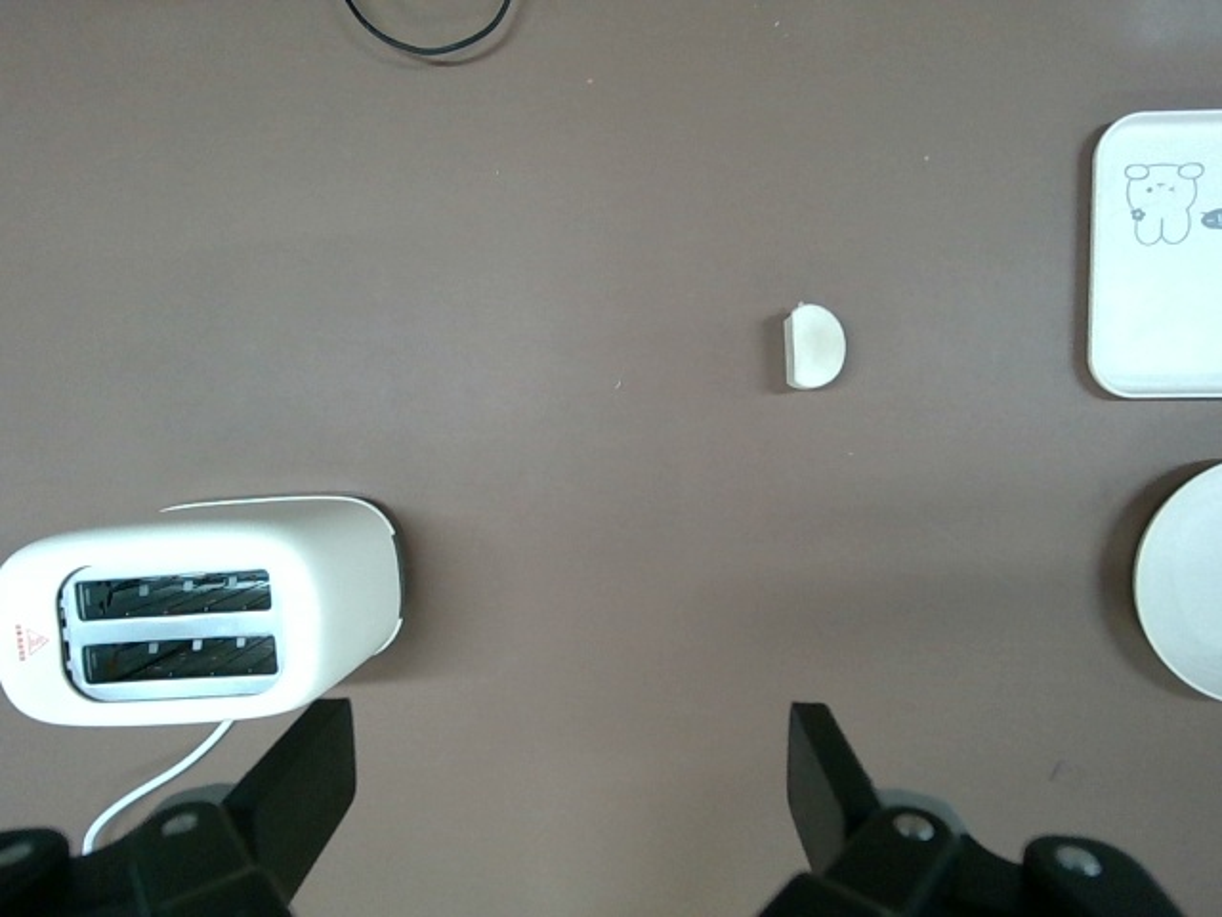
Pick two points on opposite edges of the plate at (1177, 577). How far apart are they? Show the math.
Actual span ~ 14.6 cm
Edge pixels: (1178, 491), (1178, 675)
Span in pixels = 675 - 491 = 184 px
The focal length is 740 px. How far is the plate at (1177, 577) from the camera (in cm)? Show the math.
Depth = focal length * actual span / span in pixels = 740 * 14.6 / 184 = 58.7 cm
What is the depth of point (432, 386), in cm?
61.4
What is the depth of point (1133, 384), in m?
0.59
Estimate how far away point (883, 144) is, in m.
0.59
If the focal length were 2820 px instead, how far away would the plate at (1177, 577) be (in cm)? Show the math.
Depth = focal length * actual span / span in pixels = 2820 * 14.6 / 184 = 223.8 cm
